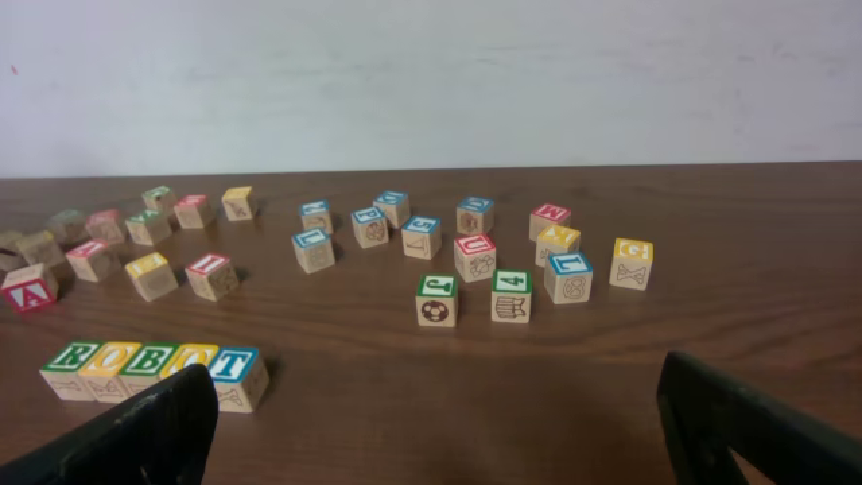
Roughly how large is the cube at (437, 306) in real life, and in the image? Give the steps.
True size ≈ 4.1 cm
Endpoints: (437, 275), (437, 326)
Apparent size = 326 − 275 = 51 px
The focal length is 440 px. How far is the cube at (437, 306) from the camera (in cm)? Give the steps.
Distance = focal length × true size ÷ apparent size = 440 × 4.1 ÷ 51 = 35.4 cm
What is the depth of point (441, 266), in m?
0.421
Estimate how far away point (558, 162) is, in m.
0.608
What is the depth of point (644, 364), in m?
0.303
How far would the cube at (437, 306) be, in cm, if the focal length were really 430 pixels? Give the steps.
Distance = focal length × true size ÷ apparent size = 430 × 4.1 ÷ 51 = 34.6 cm
